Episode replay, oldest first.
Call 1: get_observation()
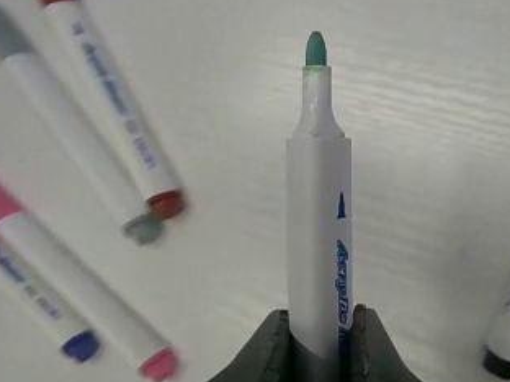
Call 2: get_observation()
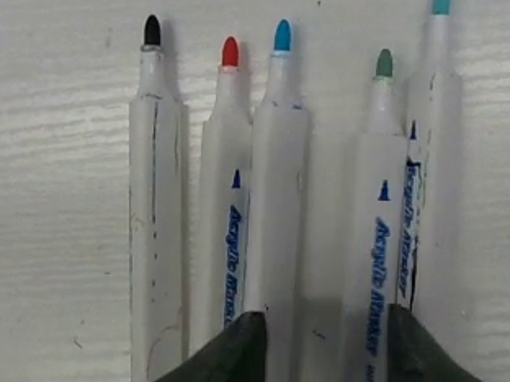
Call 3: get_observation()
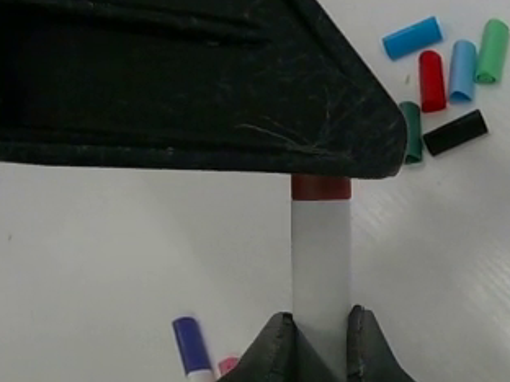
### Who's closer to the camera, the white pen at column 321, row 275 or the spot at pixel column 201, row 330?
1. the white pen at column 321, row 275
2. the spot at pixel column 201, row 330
1.

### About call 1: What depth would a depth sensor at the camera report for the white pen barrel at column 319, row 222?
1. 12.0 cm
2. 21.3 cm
1.

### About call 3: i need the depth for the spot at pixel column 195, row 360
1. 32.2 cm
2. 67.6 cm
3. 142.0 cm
1.

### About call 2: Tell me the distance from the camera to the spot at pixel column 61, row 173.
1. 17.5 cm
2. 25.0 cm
1.

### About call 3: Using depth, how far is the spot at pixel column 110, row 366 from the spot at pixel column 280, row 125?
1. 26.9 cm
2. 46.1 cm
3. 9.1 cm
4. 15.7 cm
1.

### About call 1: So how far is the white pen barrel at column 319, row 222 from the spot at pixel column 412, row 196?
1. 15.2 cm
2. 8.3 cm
2.

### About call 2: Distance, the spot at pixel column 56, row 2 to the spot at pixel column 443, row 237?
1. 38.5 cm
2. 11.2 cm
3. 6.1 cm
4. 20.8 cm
2.

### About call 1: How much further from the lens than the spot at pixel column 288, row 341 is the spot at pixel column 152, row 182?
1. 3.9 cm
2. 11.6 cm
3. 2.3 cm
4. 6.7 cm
2.

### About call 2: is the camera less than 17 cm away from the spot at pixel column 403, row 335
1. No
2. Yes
2.

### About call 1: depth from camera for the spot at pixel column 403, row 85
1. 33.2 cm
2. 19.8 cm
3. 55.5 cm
2.

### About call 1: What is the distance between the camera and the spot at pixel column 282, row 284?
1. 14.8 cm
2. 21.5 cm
2.

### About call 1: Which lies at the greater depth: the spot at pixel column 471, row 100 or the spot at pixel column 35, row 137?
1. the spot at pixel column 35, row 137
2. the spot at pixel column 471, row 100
1.

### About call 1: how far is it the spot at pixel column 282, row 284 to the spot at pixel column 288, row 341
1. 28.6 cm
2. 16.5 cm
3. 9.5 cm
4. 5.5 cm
3.

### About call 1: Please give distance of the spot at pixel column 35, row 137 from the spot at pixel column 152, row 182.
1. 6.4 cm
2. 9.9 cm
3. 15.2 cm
1.

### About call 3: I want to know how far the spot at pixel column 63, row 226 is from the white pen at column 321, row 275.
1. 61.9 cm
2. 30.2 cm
2.

